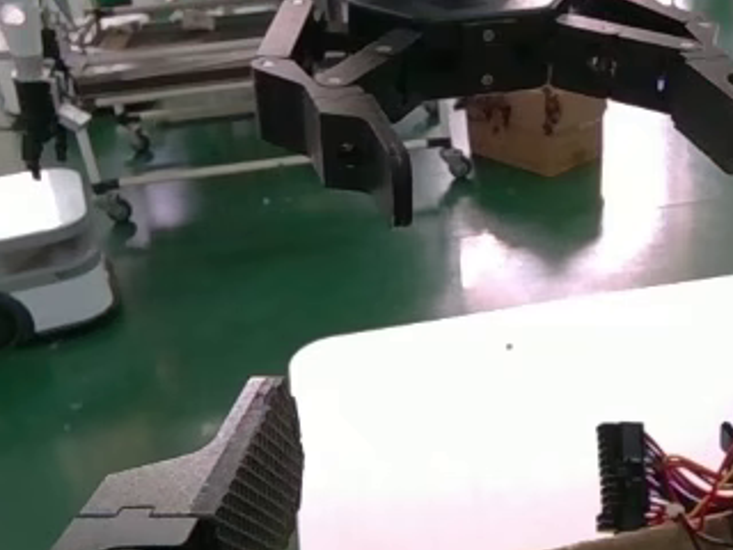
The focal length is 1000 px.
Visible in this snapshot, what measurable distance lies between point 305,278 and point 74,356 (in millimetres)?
540

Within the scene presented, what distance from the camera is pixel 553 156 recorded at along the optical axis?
110.63 inches

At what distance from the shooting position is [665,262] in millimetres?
2345

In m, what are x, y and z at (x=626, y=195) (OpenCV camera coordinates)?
(0.709, -0.218, 2.673)

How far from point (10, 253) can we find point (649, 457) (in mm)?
1902

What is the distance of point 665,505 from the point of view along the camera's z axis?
41.5 centimetres

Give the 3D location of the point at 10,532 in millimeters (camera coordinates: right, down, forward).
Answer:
(-593, 440, 1791)

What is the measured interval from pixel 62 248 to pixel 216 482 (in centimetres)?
218.8

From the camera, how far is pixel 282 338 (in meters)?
2.24

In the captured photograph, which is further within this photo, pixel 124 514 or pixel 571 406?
pixel 571 406

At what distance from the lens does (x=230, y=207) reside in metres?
2.84

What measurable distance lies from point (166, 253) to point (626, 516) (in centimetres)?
231.1

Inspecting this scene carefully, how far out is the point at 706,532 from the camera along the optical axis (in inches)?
15.32

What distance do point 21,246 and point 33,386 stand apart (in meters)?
0.29

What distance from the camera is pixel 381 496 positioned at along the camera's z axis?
2.639ft

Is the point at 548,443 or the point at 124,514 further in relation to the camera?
the point at 548,443

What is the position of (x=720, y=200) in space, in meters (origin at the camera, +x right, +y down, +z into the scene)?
(0.952, -0.205, 2.600)

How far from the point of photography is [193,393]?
2.09 m

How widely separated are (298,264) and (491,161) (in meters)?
0.80

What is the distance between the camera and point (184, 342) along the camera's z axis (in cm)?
225.9
